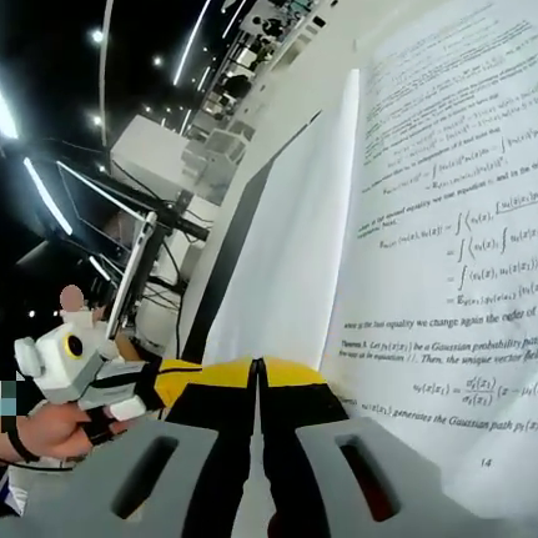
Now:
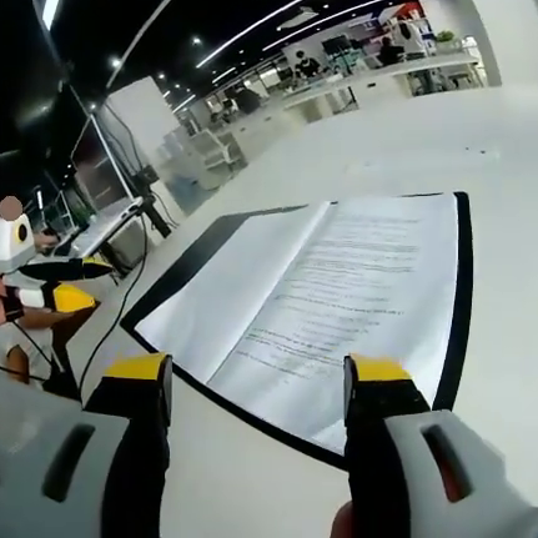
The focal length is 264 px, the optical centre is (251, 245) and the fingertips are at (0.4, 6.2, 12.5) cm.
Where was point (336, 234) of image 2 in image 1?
[394, 81]
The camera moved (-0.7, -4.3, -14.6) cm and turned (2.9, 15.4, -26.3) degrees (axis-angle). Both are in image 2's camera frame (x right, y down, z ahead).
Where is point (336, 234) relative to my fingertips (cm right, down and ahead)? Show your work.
Match in image 1: (394, 81)
Lens distortion: too large to triangulate
Depth ≈ 30.9 cm
Right of the camera ≈ 10.2 cm
Down from the camera ≈ -1.4 cm
Offset = (right, down, depth) − fingertips = (10.2, -1.4, 30.9) − (0.4, 6.2, 12.5) = (9.8, -7.6, 18.4) cm
Between the fingers? no
